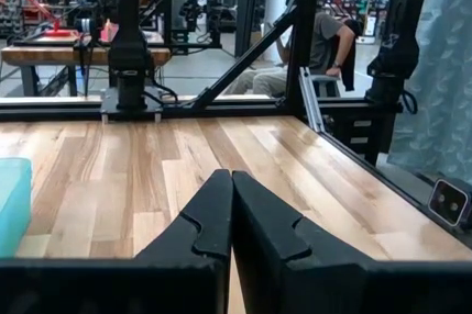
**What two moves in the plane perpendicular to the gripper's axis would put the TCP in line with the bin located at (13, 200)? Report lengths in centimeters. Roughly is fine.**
left by 20 centimeters; down by 13 centimeters

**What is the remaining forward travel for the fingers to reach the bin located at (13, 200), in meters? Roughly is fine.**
about 0.21 meters

